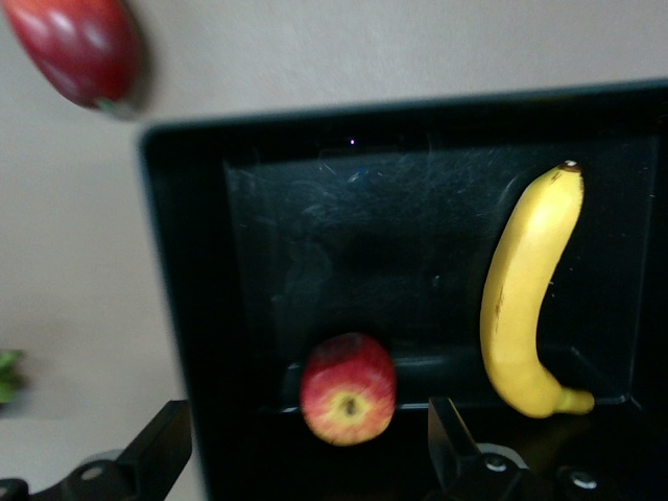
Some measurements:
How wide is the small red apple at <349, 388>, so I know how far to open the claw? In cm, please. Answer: 6.5 centimetres
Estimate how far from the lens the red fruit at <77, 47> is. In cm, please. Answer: 22.9 centimetres
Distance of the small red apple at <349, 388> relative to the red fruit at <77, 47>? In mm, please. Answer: 260 millimetres
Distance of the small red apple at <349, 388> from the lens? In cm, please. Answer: 26.2 centimetres
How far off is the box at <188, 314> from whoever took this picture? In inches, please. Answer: 9.2 inches
